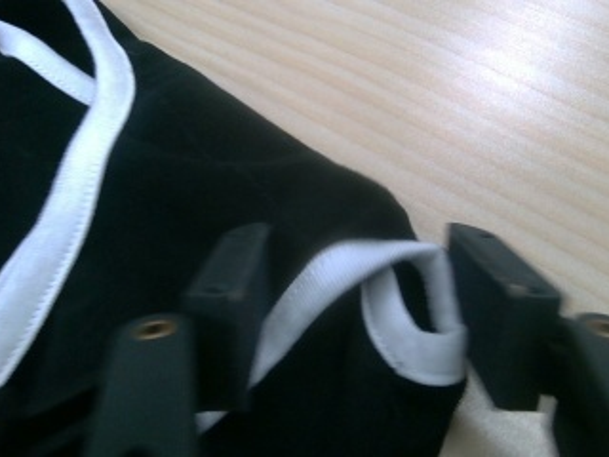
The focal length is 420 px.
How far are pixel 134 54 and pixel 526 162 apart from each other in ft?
0.47

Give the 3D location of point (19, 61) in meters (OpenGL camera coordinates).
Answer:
(-0.101, 0.059, -0.150)

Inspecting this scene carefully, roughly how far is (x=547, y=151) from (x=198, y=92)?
11.8cm

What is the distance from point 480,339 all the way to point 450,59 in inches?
4.76

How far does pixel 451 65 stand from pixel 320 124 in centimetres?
5.9

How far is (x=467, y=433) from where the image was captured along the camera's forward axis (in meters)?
0.08

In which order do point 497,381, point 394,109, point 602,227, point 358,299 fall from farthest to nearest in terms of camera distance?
point 394,109 > point 602,227 > point 358,299 > point 497,381

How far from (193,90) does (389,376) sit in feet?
0.35

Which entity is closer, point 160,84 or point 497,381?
point 497,381

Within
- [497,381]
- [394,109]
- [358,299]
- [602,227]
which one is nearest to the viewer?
[497,381]

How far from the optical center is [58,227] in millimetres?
104

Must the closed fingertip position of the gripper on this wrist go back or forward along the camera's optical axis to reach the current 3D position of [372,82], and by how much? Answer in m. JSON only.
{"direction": "forward", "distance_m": 0.042}

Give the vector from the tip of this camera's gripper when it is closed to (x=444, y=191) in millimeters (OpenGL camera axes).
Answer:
(32, 18, -18)

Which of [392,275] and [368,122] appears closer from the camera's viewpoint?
[392,275]

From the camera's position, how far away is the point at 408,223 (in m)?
0.10

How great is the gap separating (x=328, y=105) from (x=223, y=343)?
104mm

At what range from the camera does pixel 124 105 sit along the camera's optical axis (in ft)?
0.43

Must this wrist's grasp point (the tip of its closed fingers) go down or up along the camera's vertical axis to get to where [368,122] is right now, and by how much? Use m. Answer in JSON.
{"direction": "up", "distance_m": 0.044}

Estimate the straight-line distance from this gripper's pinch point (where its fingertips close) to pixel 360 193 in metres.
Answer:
0.02

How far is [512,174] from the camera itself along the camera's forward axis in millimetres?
132

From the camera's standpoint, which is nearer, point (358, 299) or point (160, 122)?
point (358, 299)

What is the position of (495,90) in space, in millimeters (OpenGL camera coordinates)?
(71, 51, -150)

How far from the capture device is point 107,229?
105 millimetres

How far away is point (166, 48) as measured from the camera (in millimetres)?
167

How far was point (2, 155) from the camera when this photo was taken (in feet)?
0.42

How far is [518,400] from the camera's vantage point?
2.82 inches

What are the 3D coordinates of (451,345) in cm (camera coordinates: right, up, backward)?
(3.1, -2.4, -8.4)
